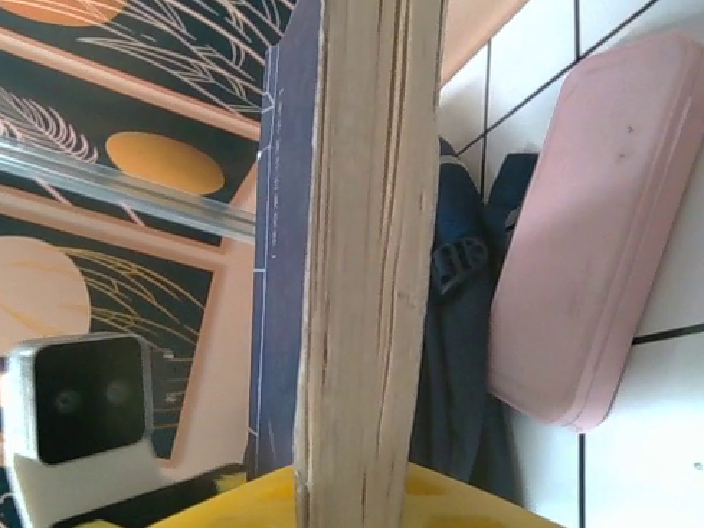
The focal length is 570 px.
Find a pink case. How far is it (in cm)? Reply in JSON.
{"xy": [635, 104], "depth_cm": 28.0}
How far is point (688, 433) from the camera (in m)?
0.241
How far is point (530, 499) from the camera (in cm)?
31.5
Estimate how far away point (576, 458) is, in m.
0.293
